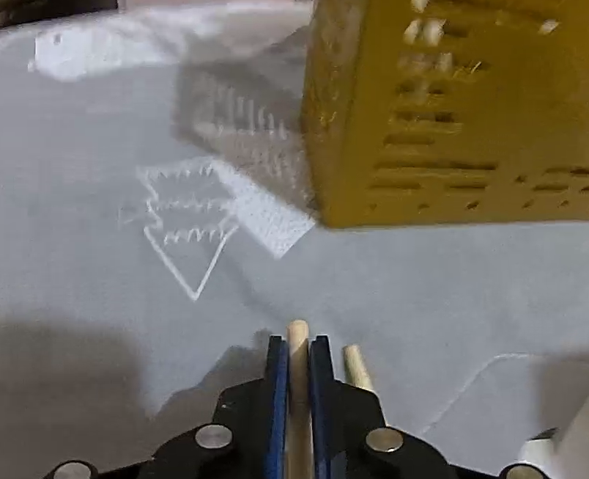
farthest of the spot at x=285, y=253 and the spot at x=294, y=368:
The spot at x=285, y=253
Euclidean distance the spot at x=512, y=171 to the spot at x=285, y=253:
9.5 cm
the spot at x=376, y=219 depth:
17.6 cm
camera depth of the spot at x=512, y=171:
16.2 cm
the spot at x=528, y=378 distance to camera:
14.2 cm
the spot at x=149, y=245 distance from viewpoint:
16.2 cm
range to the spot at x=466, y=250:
17.6 cm
